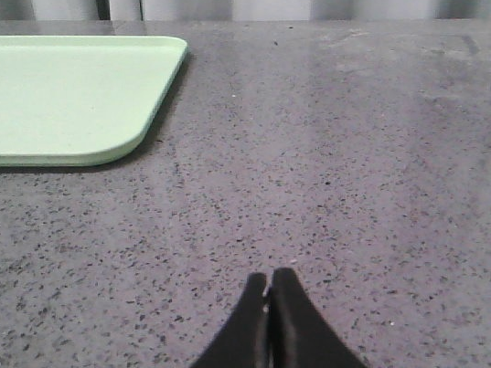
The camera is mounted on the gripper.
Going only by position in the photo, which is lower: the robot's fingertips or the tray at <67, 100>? the robot's fingertips
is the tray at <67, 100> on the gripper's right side no
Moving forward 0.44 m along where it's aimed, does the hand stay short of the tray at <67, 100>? no
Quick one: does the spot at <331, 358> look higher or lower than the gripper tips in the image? lower
